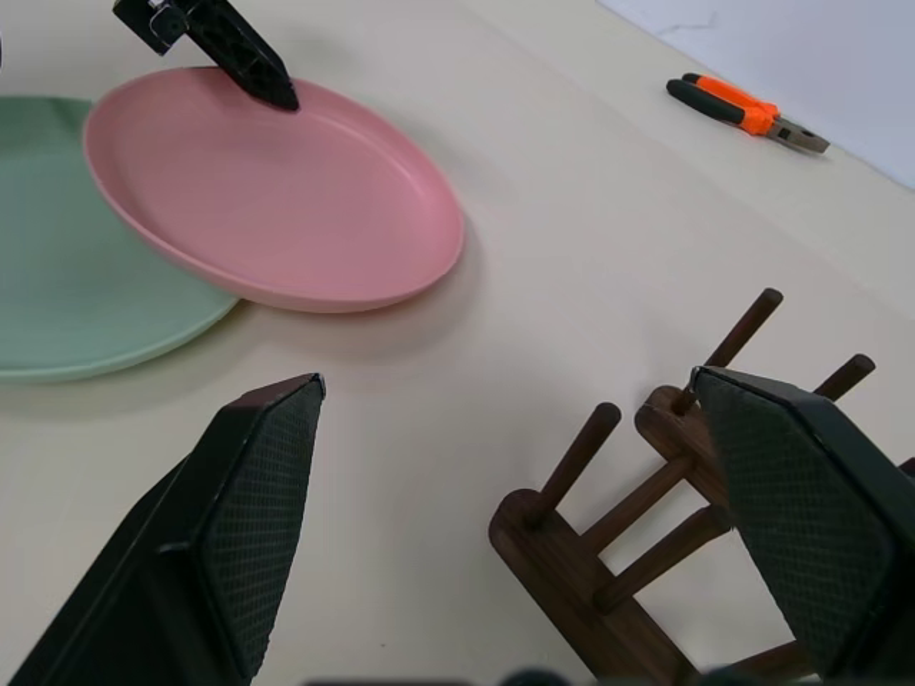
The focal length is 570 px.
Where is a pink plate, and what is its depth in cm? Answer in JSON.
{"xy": [309, 210], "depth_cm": 32.0}
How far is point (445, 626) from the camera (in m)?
0.204
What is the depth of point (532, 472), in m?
0.250
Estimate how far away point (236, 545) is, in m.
0.067
